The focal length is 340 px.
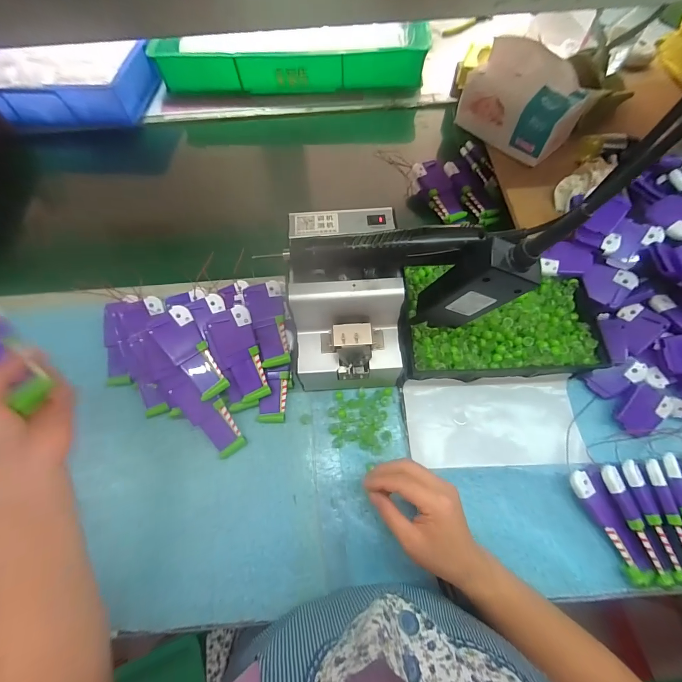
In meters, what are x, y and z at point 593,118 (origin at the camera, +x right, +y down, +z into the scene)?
(0.390, -0.343, 0.518)

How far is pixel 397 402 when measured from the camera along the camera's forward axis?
444 mm

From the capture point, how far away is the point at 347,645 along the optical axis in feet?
0.800

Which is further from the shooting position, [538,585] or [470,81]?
[470,81]

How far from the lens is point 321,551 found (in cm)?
38.6

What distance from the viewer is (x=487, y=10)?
0.252m

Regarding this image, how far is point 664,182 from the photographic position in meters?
0.461

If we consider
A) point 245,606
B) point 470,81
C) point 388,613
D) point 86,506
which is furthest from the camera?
point 470,81

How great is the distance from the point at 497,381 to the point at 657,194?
1.052 feet

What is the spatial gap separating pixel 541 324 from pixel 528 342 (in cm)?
2.8

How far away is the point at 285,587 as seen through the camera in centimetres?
37.5

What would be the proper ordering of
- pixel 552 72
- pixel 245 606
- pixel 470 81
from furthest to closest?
pixel 470 81
pixel 552 72
pixel 245 606

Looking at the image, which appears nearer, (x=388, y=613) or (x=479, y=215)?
(x=388, y=613)

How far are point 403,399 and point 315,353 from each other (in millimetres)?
138

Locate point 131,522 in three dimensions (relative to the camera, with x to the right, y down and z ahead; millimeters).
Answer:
(-251, 217, 402)

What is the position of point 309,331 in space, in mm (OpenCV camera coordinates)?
(-37, -11, 399)

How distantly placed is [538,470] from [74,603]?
503mm

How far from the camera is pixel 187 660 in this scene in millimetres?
505

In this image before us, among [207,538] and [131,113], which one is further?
[131,113]

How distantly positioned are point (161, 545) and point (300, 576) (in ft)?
0.551

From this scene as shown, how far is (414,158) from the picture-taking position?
84.5cm

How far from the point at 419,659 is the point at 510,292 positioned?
0.289m

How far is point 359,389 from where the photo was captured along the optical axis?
0.451 meters
